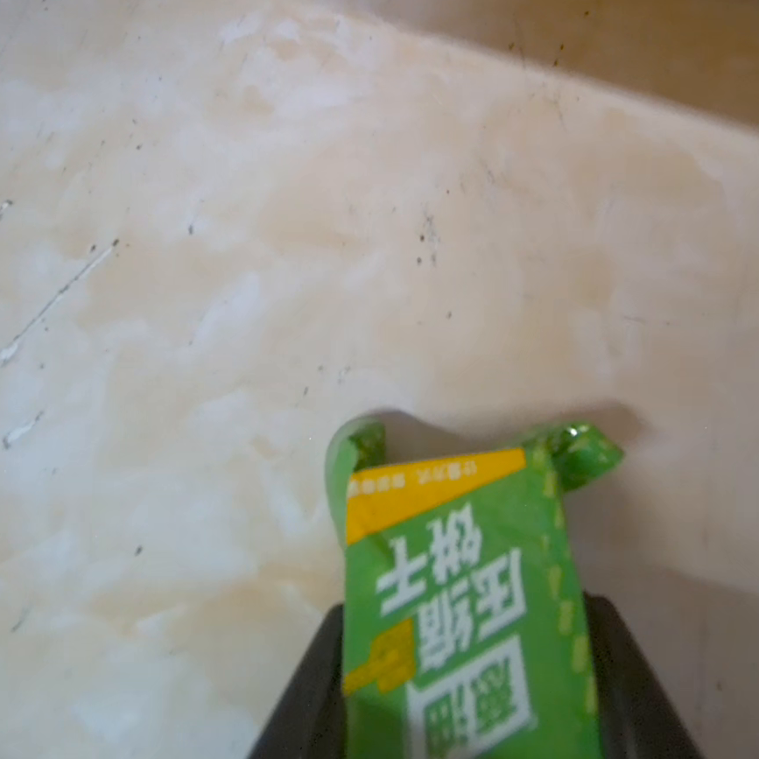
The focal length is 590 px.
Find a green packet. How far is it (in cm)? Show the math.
Pixel: (469, 671)
Edges: (344, 632), (586, 632)
Apparent span = 586 - 344 = 242 px
Actual span ≈ 3.1 cm
Depth = focal length * actual span / apparent span = 590 * 3.1 / 242 = 7.6 cm
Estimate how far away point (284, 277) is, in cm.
13.1
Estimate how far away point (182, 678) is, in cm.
10.0
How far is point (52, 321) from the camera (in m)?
0.13
